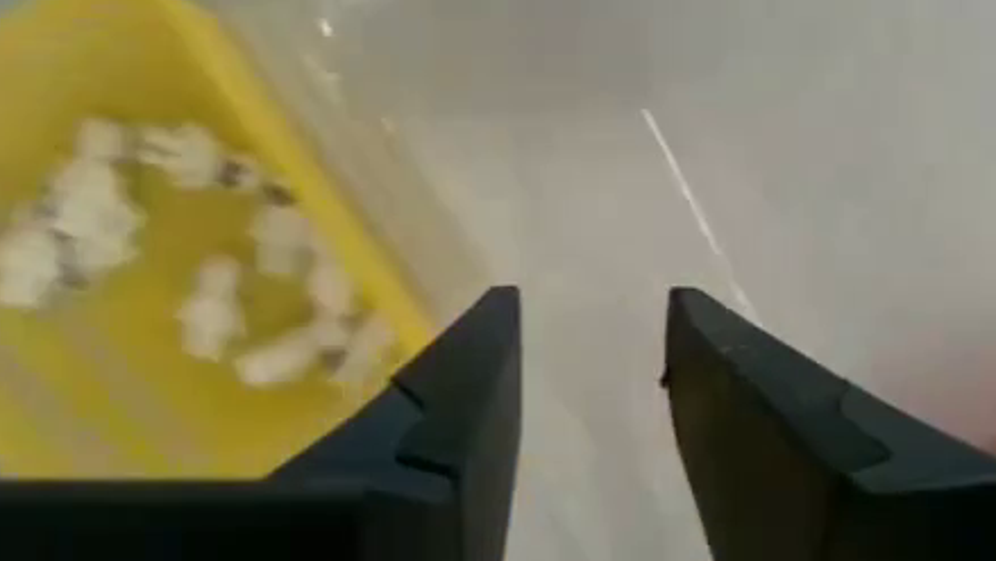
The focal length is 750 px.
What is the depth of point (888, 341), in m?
0.27
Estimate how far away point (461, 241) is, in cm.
24.7
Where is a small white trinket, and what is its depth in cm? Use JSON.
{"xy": [214, 323], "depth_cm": 23.3}
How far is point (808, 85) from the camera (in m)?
0.24
